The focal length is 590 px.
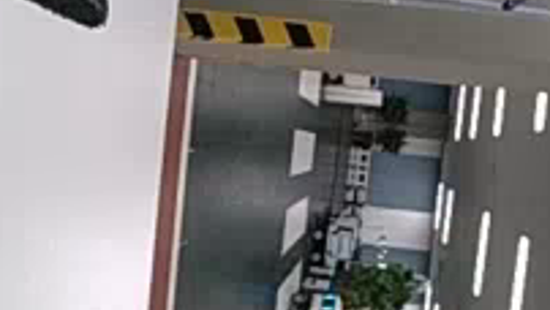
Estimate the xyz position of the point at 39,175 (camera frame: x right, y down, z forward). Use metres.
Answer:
(-0.163, 0.015, 0.432)

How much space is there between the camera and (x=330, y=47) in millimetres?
2156

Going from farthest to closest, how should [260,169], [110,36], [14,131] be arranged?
[260,169], [110,36], [14,131]

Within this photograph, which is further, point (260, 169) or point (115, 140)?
point (260, 169)

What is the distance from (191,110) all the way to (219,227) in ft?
3.557

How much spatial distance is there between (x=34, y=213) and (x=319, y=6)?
5.949 ft

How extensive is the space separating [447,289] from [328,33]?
312.26 inches

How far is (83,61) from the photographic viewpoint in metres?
0.471

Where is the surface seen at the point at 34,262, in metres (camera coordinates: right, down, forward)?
(-0.169, 0.077, 0.436)

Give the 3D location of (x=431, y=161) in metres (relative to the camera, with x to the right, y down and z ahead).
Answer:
(2.849, 0.125, 10.447)

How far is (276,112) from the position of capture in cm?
564.4

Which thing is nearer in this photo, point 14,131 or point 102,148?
point 14,131

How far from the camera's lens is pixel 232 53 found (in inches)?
99.58

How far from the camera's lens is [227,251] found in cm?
433.8

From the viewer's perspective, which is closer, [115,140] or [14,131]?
[14,131]

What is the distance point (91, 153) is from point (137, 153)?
0.087m

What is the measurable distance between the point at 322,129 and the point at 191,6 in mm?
7143

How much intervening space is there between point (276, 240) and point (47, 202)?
6.016 m

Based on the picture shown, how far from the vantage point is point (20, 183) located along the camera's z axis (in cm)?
41.1

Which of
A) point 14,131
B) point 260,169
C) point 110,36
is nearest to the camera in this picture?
point 14,131

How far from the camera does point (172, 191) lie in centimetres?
305.9

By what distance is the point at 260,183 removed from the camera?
524.0 centimetres

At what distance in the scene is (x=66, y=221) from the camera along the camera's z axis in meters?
0.472
